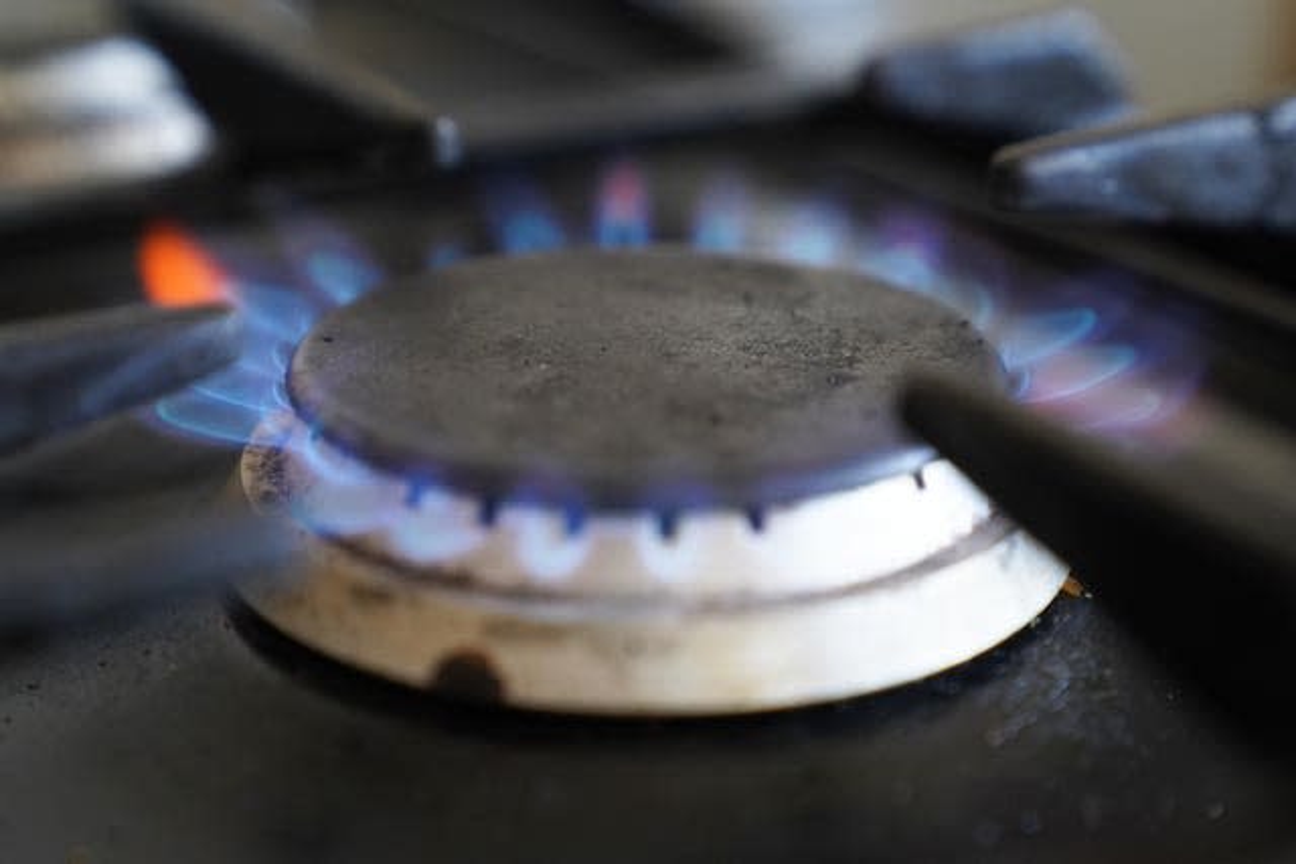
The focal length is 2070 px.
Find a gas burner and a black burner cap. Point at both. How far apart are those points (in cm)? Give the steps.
Gas burner: pixel (632, 486), depth ≈ 20.6 cm
Black burner cap: pixel (630, 377), depth ≈ 23.2 cm
Difference across the image ≈ 1.2 cm
Depth difference = 23.2 − 20.6 = 2.6 cm
Distance = √(difference across the image² + depth difference²) = √(1.2² + 2.6²) = 2.9 cm
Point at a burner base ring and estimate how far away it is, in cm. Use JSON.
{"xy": [661, 638], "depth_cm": 20.4}
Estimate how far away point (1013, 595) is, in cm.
21.6
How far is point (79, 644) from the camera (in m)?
0.220
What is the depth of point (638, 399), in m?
0.225
